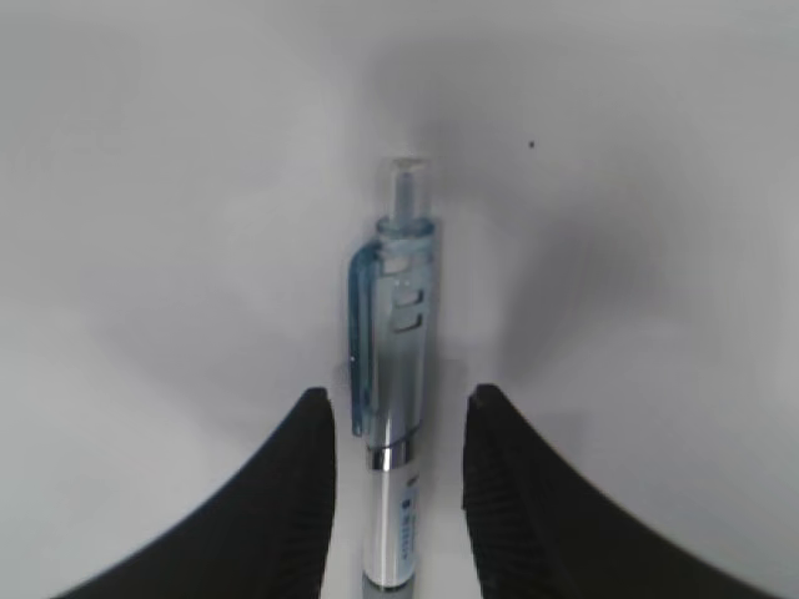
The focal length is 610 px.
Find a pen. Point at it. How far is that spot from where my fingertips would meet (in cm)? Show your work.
Where the fingertips would meet: at (396, 404), depth ≈ 12.1 cm
Pen: at (397, 412), depth ≈ 12.3 cm
Ahead = object depth − fingertip depth = 12.3 − 12.1 = 0.2 cm
Right of the fingertips ≈ 0.0 cm
Down from the fingertips ≈ 0.2 cm
Straight-line distance = √(ahead² + right² + down²) = √(0.2² + 0.0² + 0.2²) = 0.3 cm
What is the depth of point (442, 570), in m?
0.153
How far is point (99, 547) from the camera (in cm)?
15.6
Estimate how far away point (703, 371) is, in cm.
12.6
